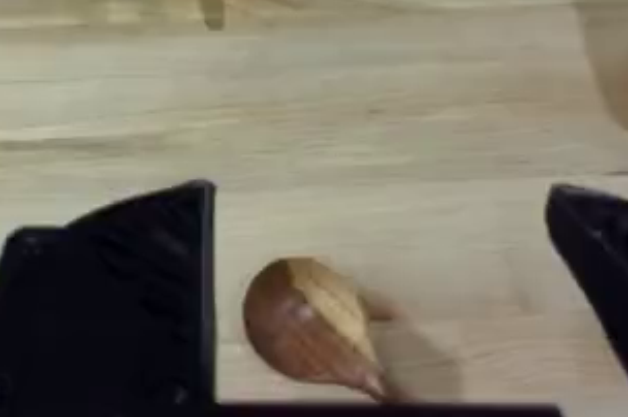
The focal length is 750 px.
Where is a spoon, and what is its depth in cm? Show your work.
Location: (306, 308)
Endpoints: (313, 382), (341, 276)
Span in the image = √((341 - 313)² + (382 - 276)²) = 110 px
Actual span ≈ 6.6 cm
Depth = focal length × actual span / span in the image = 750 × 6.6 / 110 = 45.0 cm
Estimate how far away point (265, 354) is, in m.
0.460
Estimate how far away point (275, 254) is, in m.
0.492
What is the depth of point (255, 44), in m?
0.555
